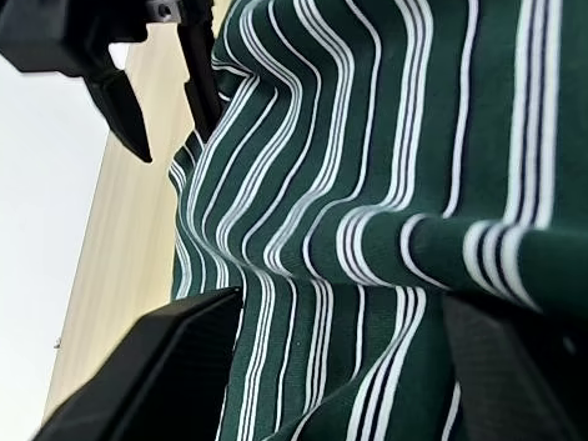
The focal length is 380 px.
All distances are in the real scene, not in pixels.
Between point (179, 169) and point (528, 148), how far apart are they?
0.897 feet

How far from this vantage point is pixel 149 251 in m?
0.372

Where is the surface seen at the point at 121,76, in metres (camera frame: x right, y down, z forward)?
(-0.103, -0.086, 0.252)

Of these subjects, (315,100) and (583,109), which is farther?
(315,100)

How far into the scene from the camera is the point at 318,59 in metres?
0.181

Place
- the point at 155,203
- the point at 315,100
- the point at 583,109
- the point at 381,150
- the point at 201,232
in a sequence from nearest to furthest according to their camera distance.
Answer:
the point at 583,109 < the point at 381,150 < the point at 315,100 < the point at 201,232 < the point at 155,203

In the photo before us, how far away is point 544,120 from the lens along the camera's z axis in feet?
0.286

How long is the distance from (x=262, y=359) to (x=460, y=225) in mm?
123

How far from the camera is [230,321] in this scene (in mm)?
90

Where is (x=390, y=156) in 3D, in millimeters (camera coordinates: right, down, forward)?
(30, -20, 119)

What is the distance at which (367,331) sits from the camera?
11.5 centimetres

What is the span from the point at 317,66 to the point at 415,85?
7.6cm

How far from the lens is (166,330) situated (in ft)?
0.227

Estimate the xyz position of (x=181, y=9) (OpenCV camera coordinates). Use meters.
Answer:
(-0.060, -0.114, 0.226)

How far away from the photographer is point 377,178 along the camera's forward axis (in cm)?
12.2

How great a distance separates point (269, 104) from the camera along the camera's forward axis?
0.745 ft

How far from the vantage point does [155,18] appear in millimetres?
232

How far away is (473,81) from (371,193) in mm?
42

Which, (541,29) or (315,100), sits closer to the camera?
(541,29)

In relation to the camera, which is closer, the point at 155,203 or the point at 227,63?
the point at 227,63

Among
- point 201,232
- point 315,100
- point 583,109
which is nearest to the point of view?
point 583,109

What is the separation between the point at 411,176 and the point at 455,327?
4.8cm
